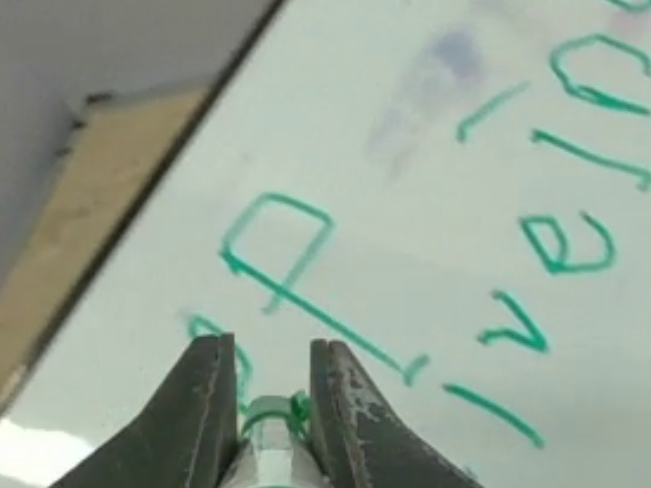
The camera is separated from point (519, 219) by 0.346 meters.
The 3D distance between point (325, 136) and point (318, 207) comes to 0.028 meters.
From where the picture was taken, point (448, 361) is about 0.329 meters away.
